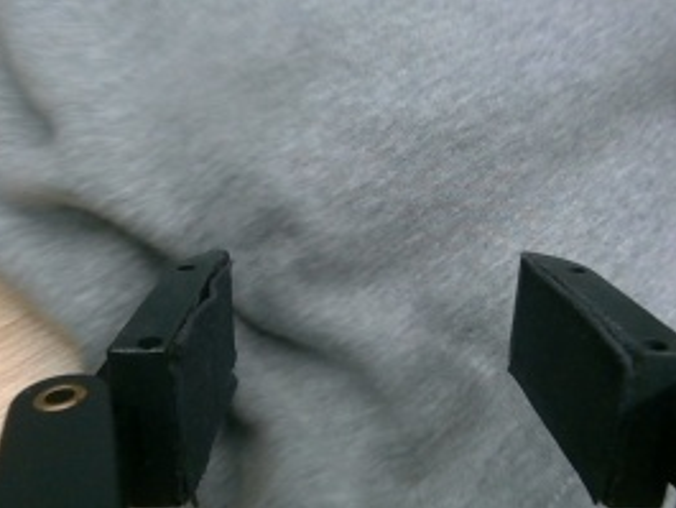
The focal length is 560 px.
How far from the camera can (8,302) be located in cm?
11.8

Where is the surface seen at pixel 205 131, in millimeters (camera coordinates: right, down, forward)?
(-25, -23, 105)

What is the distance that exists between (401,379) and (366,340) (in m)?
0.010

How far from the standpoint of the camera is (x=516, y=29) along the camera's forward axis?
130mm

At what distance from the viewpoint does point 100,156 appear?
3.68 inches

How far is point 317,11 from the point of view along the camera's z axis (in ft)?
0.389

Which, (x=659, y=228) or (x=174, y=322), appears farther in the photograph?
(x=659, y=228)

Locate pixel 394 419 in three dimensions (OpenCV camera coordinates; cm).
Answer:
(1.1, 3.2, 10.6)

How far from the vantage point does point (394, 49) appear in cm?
11.9

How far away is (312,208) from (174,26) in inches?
1.90

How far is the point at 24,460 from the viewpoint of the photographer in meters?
0.053

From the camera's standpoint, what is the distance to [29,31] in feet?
0.364

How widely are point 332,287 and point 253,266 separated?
1.7 centimetres

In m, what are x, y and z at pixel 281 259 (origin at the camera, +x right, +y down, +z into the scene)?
(-0.011, 0.001, 0.104)

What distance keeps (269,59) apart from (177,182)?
0.108 ft

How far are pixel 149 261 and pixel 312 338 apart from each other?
0.108 feet

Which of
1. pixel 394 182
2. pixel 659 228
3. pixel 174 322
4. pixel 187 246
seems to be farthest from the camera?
pixel 659 228

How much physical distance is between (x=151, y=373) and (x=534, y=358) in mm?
58

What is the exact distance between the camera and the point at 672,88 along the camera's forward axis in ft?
0.481

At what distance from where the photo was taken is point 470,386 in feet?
0.356

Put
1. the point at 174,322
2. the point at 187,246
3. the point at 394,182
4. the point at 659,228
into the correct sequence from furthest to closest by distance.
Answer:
the point at 659,228 > the point at 394,182 > the point at 187,246 > the point at 174,322

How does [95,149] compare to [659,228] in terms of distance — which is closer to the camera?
[95,149]

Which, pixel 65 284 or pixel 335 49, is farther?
pixel 335 49
